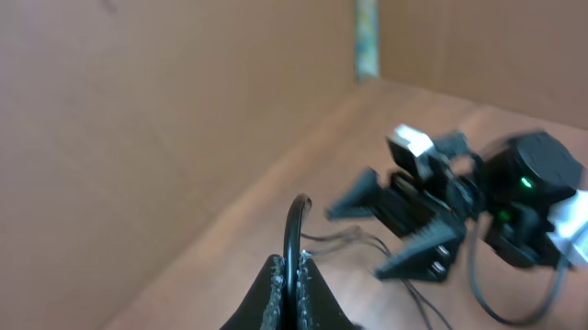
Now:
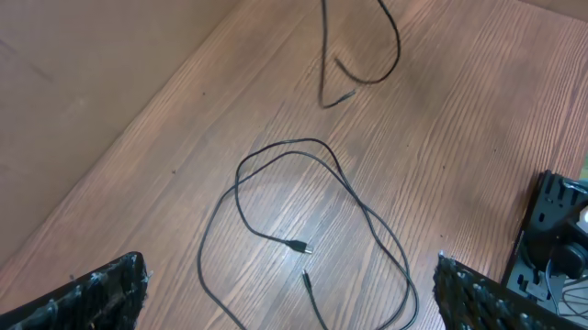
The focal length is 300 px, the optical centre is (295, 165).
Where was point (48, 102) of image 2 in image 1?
[177, 191]
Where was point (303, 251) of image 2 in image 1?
out of view
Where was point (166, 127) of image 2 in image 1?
[250, 217]
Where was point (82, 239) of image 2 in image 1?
[172, 304]
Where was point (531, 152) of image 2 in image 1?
out of view
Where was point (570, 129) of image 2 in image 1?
out of view
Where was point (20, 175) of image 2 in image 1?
[145, 243]
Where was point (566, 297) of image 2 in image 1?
out of view
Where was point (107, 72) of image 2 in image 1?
[216, 172]
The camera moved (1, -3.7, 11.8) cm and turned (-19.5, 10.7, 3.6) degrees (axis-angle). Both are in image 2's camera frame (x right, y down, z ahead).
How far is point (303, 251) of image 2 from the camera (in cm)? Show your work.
Match in image 1: out of view, so can't triangulate
Depth ≈ 51.5 cm
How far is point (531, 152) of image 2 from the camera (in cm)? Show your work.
Match in image 1: out of view, so can't triangulate
Depth ≈ 55.5 cm
